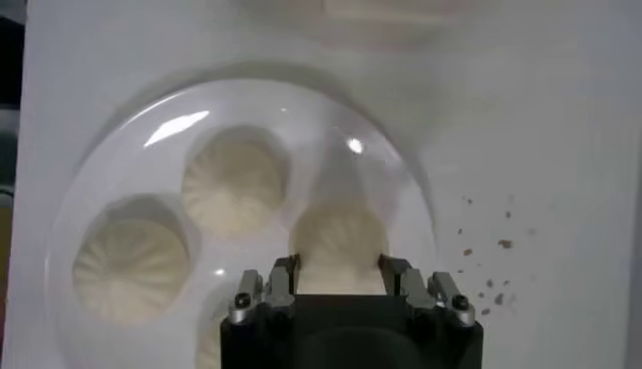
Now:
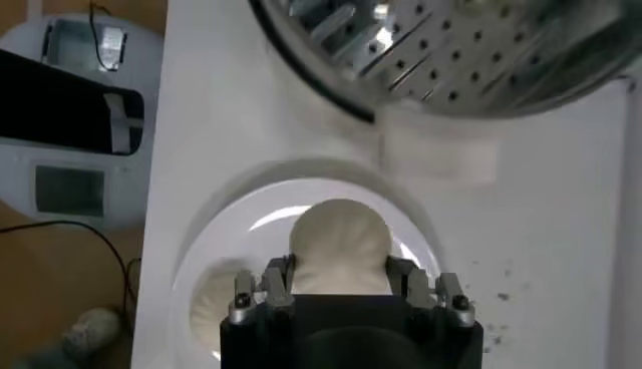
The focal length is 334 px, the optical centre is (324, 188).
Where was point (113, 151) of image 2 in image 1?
hidden
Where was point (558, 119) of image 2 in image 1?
[571, 21]
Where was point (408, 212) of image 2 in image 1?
[384, 134]
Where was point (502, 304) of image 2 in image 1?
[503, 252]
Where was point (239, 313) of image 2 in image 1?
on the gripper
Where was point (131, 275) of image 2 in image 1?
hidden
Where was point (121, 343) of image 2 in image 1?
hidden
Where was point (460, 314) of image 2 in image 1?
on the gripper
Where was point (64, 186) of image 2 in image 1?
out of view
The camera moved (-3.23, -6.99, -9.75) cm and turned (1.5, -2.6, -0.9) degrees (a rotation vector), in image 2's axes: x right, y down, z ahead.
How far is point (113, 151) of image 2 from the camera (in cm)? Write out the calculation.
In image 1: hidden, so can't triangulate
Estimated depth ≈ 83.8 cm
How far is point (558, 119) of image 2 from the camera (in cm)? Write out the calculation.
In image 1: (571, 21)
Lens distortion: small
Corrected for the turn = (571, 21) rotated by (-1.5, 2.6, 0.9) degrees = (595, 30)
Disparity in y = 30 - 119 = -89 px
Pixels from centre = 30 - 188 = -158 px
Depth = (focal length × move down - pixels from centre × move ahead) / disparity = (334 × (-6.99) - (-158) × (-9.75)) / (-89) = (-2334.66 - 1540.5) / (-89) = -3875.16 / (-89) = 43.5 cm
